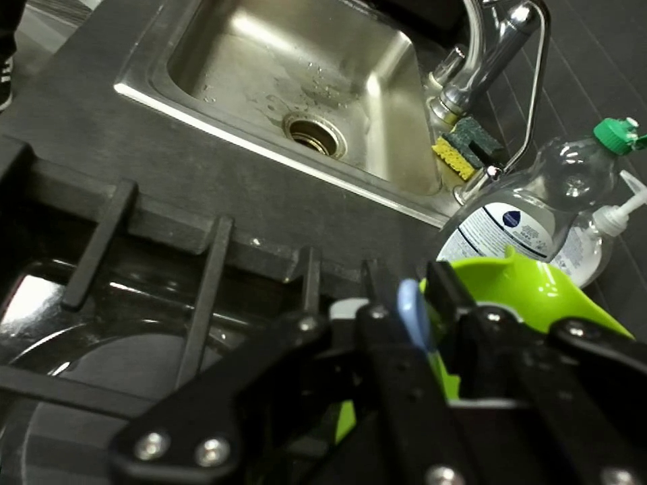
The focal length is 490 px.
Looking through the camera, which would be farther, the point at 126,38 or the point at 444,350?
the point at 126,38

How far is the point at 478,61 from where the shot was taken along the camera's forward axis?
71.2cm

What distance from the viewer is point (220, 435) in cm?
8.5

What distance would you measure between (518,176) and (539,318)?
21.0 centimetres

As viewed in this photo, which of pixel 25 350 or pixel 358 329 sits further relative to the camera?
pixel 25 350

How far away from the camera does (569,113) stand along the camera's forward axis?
70.3cm

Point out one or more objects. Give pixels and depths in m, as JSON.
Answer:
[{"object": "soap bottle", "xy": [519, 219], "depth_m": 0.408}, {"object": "slim light-blue handle", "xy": [412, 315], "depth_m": 0.134}, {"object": "sink", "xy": [269, 75], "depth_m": 0.854}, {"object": "green bowl", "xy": [536, 285], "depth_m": 0.235}]

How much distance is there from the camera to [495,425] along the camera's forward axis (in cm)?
9.1

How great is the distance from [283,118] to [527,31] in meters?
0.371

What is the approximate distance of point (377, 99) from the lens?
36.76 inches

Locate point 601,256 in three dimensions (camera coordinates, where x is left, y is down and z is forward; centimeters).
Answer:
(-28.6, 1.5, 50.9)

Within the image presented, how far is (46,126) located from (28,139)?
0.020m

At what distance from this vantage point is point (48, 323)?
27.7cm

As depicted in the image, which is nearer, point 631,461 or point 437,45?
point 631,461

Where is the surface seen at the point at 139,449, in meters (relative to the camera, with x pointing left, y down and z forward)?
(0.030, 0.034, 0.080)

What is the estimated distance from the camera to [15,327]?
268 mm

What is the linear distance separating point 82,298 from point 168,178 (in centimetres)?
21.5

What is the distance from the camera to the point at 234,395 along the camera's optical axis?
0.094m
